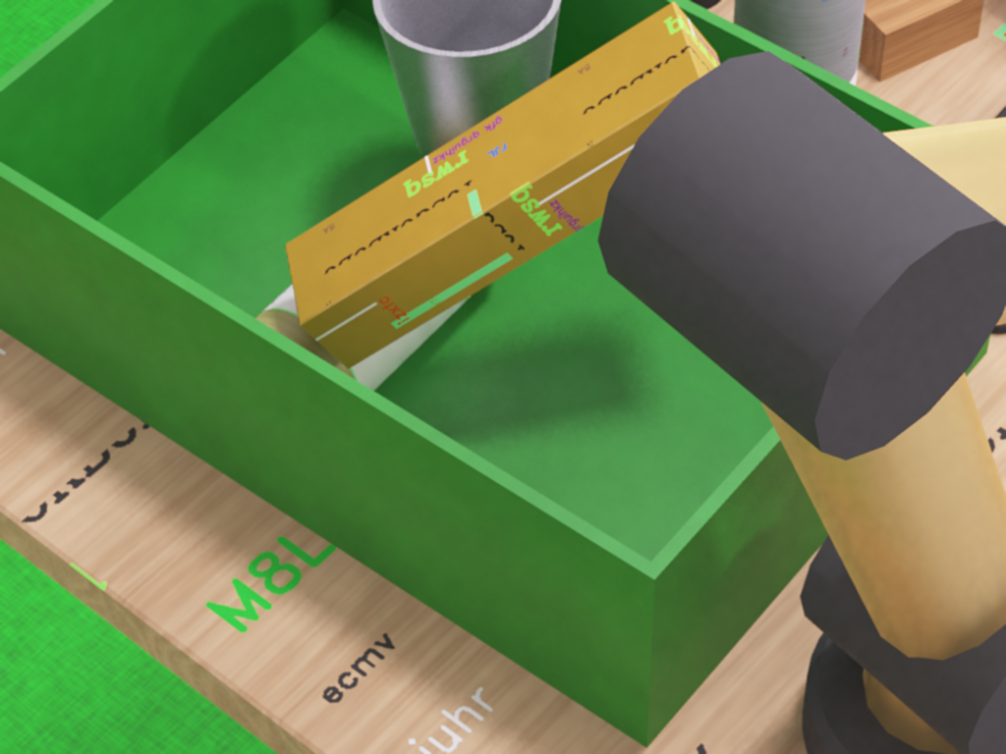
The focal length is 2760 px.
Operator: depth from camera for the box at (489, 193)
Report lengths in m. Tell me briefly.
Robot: The depth is 1.113m.
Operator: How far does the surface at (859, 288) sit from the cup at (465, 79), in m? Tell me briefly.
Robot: About 0.479m apart.
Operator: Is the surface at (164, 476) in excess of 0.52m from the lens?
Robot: Yes.
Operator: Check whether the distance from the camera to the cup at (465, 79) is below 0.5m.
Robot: No.
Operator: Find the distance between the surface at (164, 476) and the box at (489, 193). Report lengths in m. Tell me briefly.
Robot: They're about 0.208m apart.
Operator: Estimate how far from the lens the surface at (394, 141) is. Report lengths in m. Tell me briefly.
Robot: The surface at (394, 141) sits about 1.329m away.
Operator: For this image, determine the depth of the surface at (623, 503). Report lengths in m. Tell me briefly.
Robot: About 1.192m from the camera.
